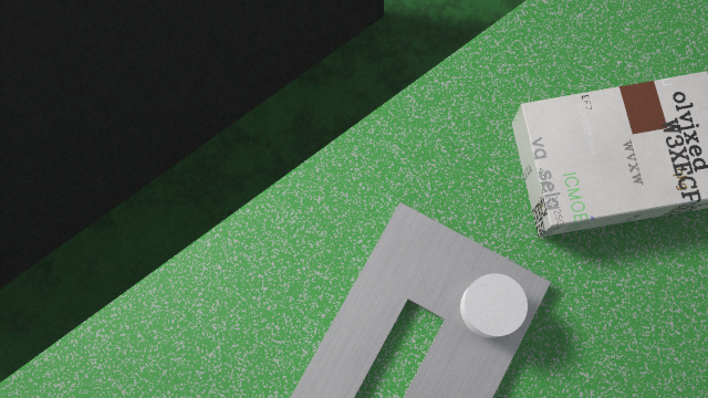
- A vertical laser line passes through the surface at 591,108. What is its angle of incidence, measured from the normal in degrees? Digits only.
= 0
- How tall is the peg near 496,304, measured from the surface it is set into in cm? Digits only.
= 2.9
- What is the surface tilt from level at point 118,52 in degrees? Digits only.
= 90
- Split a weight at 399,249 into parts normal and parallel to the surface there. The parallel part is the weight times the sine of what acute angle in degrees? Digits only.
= 0
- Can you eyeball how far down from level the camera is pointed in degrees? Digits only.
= 76
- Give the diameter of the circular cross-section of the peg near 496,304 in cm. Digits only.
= 3.8
